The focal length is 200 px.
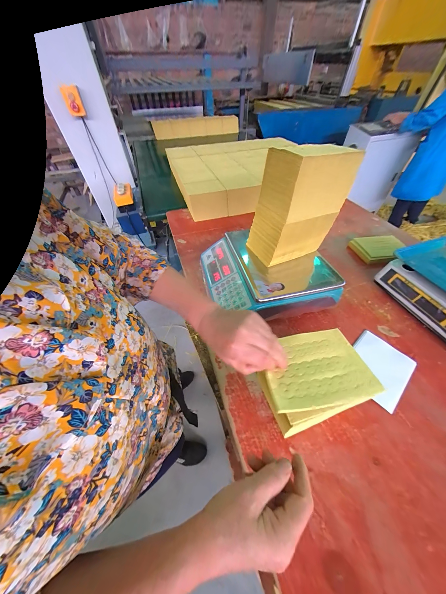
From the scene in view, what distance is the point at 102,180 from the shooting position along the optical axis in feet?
4.14

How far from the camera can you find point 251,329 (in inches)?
10.84

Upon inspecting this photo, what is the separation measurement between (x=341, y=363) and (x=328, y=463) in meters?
0.18

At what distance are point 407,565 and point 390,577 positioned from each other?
31 millimetres

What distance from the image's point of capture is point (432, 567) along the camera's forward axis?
0.866 feet

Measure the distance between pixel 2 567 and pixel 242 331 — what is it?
0.808 feet

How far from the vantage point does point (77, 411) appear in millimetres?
161

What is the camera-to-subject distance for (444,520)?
29.2cm

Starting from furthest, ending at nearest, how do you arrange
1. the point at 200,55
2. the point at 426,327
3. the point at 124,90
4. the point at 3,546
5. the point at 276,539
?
the point at 124,90 > the point at 200,55 > the point at 426,327 > the point at 276,539 > the point at 3,546

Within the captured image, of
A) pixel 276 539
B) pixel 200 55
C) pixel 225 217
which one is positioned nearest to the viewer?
pixel 276 539

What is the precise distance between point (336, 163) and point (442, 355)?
1.623ft

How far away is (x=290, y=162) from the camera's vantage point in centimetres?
38.4

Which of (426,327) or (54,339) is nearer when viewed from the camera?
(54,339)

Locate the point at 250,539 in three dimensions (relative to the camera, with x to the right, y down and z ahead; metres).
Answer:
(0.025, 0.222, 0.182)

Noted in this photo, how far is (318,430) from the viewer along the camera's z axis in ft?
1.20

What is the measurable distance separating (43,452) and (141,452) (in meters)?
0.14

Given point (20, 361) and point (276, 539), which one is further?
point (276, 539)

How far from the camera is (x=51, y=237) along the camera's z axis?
0.20 metres

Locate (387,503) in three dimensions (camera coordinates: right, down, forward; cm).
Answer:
(25.2, 31.6, 30.4)

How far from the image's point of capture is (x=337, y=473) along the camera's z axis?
32.8 cm

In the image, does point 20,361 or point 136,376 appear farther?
point 136,376

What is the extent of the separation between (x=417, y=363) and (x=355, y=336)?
133 mm

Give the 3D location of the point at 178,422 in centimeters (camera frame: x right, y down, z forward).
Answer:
(-8.9, 24.7, 39.1)
